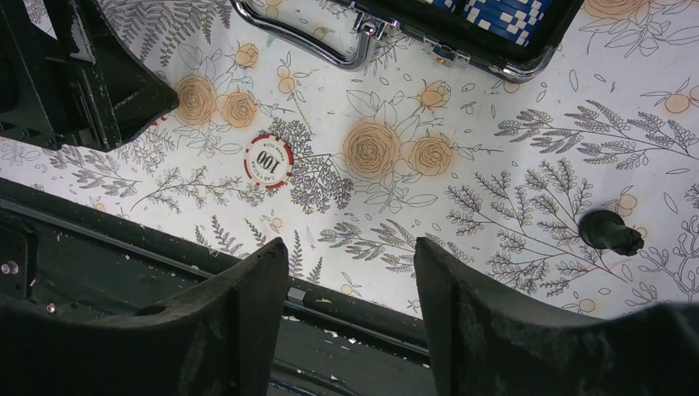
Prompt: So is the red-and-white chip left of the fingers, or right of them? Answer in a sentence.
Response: The lateral correction needed for the red-and-white chip is to the left.

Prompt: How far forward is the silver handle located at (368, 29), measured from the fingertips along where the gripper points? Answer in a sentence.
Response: Projected onto the approach axis, the distance from the fingertips to the silver handle located at (368, 29) comes to 5.1in.

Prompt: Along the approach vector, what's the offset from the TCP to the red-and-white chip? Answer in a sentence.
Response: In the pointing direction, the distance still to close between the jaws and the red-and-white chip is 4.6in.

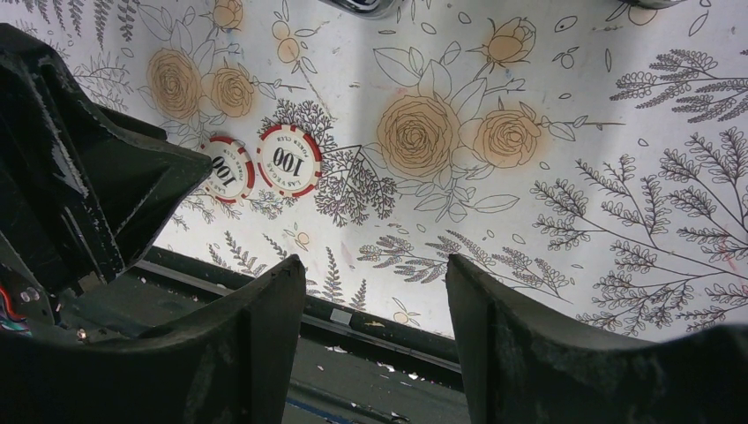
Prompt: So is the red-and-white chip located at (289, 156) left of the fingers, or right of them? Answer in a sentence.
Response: The lateral correction needed for the red-and-white chip located at (289, 156) is to the left.

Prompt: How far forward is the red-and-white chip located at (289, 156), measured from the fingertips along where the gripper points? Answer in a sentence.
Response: Projected onto the approach axis, the distance from the fingertips to the red-and-white chip located at (289, 156) comes to 3.0in.

